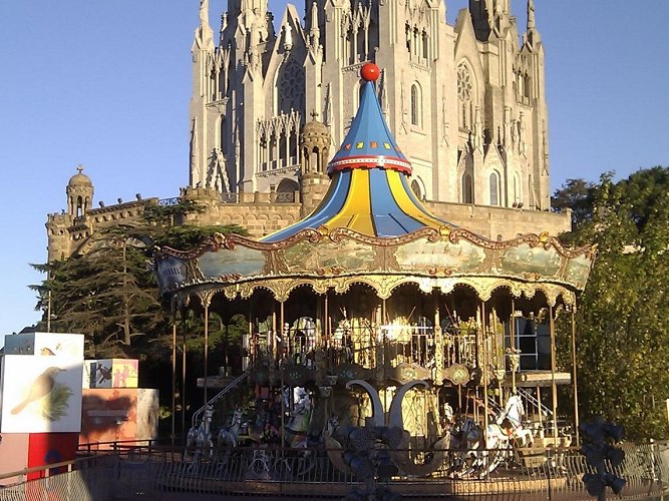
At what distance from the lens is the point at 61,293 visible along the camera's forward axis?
44.7 m

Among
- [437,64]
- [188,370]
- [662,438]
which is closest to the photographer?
[662,438]

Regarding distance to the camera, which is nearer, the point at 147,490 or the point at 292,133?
the point at 147,490

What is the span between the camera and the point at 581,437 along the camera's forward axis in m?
27.3

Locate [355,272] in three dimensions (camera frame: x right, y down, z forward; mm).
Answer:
(397, 406, 20827)

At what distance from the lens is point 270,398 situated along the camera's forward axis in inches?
948

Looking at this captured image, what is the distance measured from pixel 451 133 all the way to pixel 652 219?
37.1m

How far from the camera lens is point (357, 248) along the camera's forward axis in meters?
20.6

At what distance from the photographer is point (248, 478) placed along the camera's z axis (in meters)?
19.6

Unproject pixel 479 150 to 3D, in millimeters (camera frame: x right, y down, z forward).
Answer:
(9739, -6684, 74032)

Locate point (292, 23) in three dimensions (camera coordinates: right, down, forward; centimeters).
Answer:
(-295, -1592, 7751)

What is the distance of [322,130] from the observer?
50971 mm

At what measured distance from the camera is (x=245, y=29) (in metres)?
79.6

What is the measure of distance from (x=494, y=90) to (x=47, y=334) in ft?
206

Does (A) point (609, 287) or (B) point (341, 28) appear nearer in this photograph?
(A) point (609, 287)

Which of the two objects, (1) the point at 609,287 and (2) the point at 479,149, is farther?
(2) the point at 479,149

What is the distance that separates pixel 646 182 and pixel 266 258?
176 ft

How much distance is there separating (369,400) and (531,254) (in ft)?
14.4

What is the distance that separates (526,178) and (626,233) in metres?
46.4

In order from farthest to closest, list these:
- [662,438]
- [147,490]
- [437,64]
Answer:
[437,64], [662,438], [147,490]

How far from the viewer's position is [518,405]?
839 inches

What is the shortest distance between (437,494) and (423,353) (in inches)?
179

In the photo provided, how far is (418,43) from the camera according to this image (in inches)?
2841
